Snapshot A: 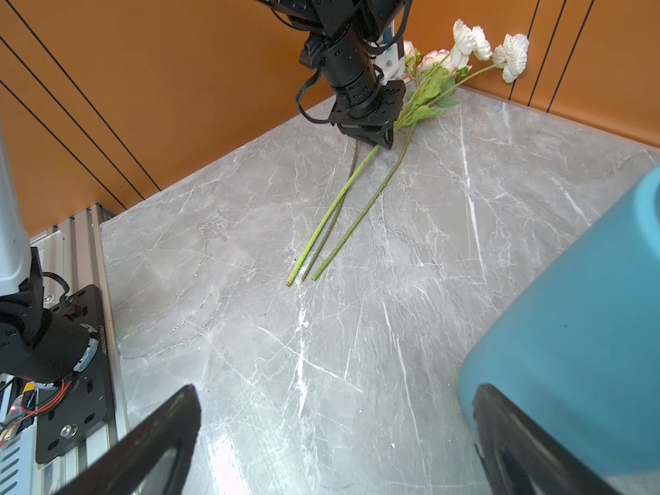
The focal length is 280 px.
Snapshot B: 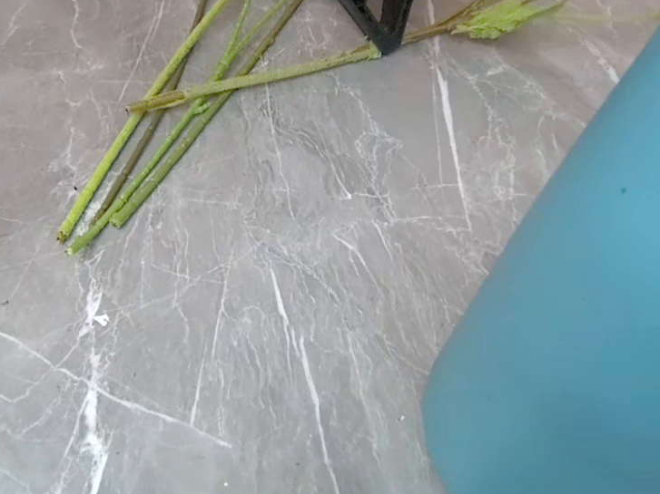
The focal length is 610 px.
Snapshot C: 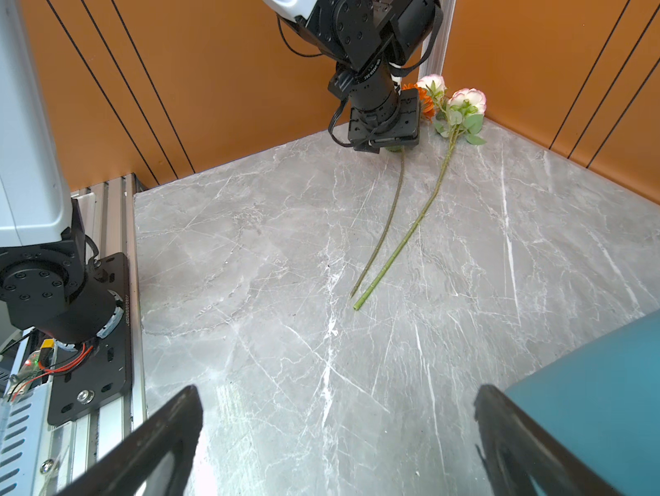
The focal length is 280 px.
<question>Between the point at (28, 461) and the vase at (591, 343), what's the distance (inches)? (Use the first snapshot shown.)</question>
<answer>around 18.7 inches</answer>
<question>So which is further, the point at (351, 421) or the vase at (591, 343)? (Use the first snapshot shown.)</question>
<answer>the point at (351, 421)</answer>
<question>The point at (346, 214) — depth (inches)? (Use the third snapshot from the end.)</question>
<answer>around 16.1 inches</answer>
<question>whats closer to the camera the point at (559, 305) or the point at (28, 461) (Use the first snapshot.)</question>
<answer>the point at (559, 305)</answer>
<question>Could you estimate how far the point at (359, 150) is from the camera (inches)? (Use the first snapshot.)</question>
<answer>around 19.4 inches</answer>
